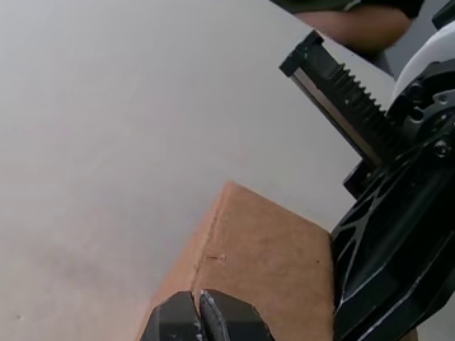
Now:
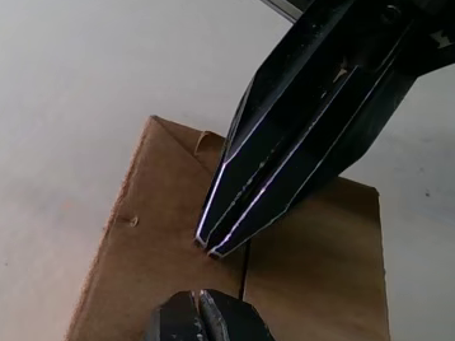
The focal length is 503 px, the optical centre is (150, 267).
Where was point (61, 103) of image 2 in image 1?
[113, 153]
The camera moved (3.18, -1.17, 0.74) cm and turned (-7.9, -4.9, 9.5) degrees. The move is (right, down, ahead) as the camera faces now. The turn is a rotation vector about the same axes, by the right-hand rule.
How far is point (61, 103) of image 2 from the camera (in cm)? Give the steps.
Match in image 1: (113, 153)
Lens distortion: small
Without the rotation = (113, 153) rotated by (7.9, 4.9, -9.5) degrees = (130, 83)
Parallax in x = 130 - 61 = 69 px
Pixels from centre = 130 - 150 = -20 px
Depth = (focal length × move right - pixels from centre × move ahead) / parallax = (503 × 3.18 - (-20) × 0.74) / 69 = (1599.54 - (-14.8)) / 69 = 1614.34 / 69 = 23.4 cm
